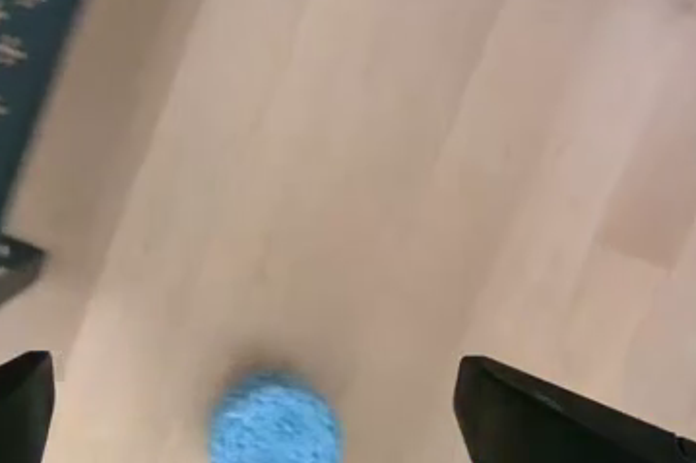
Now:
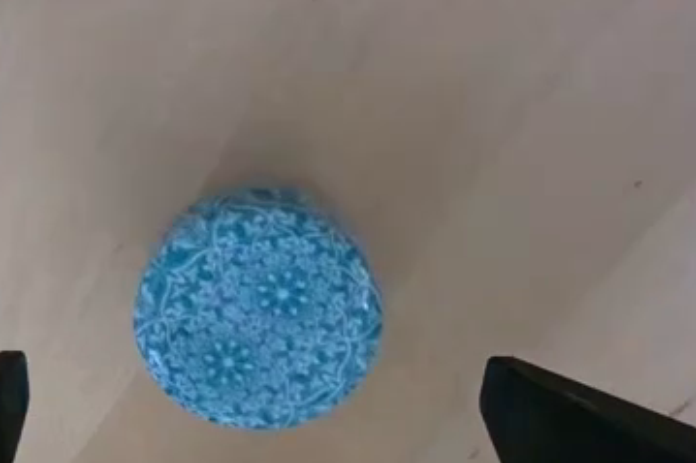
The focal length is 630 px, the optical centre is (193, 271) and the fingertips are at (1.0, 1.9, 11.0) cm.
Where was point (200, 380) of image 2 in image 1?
out of view
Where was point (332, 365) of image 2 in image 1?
[323, 460]
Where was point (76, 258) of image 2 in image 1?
[163, 433]
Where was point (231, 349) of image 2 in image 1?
out of view
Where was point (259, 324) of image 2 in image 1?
[279, 447]
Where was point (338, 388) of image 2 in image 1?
out of view
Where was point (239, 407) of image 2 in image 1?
out of view
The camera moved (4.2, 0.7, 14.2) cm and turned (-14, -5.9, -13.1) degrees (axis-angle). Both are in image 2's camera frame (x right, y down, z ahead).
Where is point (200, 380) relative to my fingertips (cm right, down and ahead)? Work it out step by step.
Match in image 1: out of view, so can't triangulate
Depth ≈ 16.1 cm
Right of the camera = (x − centre x) × depth / focal length = (200 − 193) × 16.1 / 630 = 0.2 cm
Down from the camera = (y − centre y) × depth / focal length = (380 − 271) × 16.1 / 630 = 2.8 cm
Offset = (right, down, depth) − fingertips = (0.2, 2.8, 16.1) − (1.0, 1.9, 11.0) = (-0.8, 0.9, 5.1) cm
Is that point where the fingertips would close? no
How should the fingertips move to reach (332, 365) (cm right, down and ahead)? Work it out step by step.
Match in image 1: (323, 460)
Lens distortion: small
Without the rotation = (323, 460) rotated by (14, 5.9, 13.1) degrees = (356, 335)
Disparity in y = 335 − 365 = -30 px
Pixels from centre = 335 − 271 = 64 px
Depth = (focal length × move down − pixels from centre × move ahead) / disparity = (630 × 0.7 − 64 × 14.2) / (-30) = (441 − 908.8) / (-30) = -467.8 / (-30) = 15.6 cm
Right of the camera = (x − centre x) × depth / focal length = (332 − 193) × 15.6 / 630 = 3.4 cm
Down from the camera = (y − centre y) × depth / focal length = (365 − 271) × 15.6 / 630 = 2.3 cm
Offset = (right, down, depth) − fingertips = (3.4, 2.3, 15.6) − (1.0, 1.9, 11.0) = (2.4, 0.4, 4.6) cm
Is that point where the fingertips would close? no
